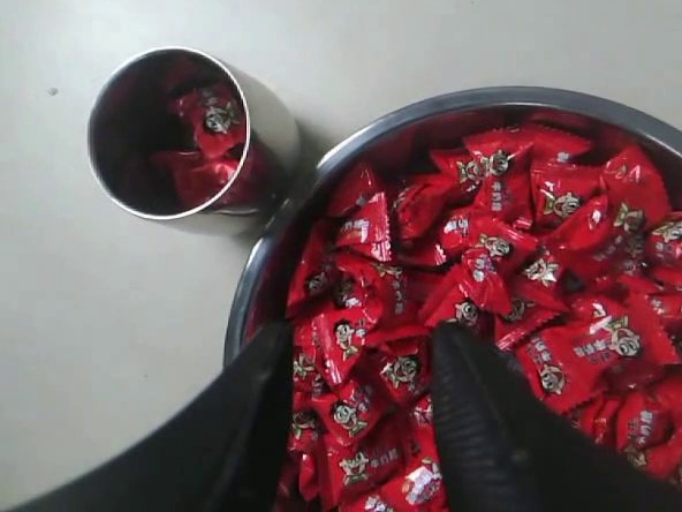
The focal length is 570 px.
### In this picture, the red candies seen at column 507, row 248 is left of the gripper or right?
A) left
B) right
B)

### How far must the jaws travel forward to reach the level of the red candies seen at column 507, row 248?
A) 45.3 cm
B) 10.8 cm
C) 22.1 cm
D) 5.3 cm
B)

